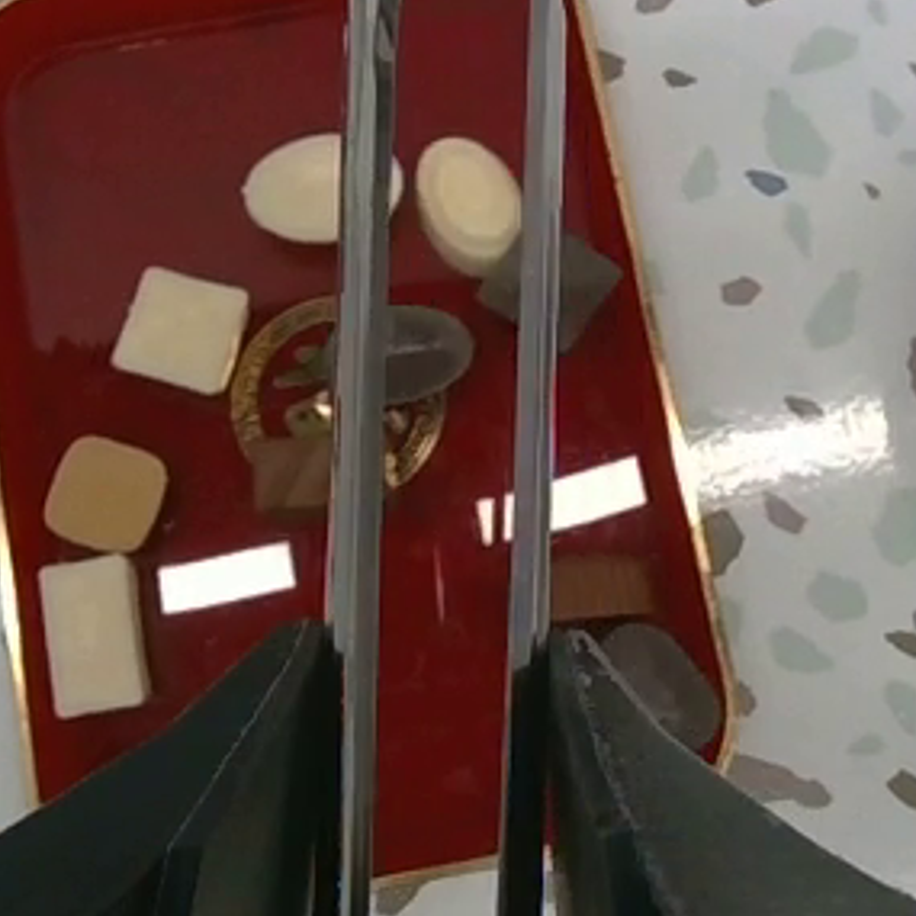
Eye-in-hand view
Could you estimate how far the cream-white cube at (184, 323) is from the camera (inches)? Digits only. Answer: 12.2
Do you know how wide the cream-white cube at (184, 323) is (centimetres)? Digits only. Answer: 2.8
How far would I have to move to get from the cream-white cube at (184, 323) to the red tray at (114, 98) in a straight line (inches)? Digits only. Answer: 3.0
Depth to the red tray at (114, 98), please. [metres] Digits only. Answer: 0.340
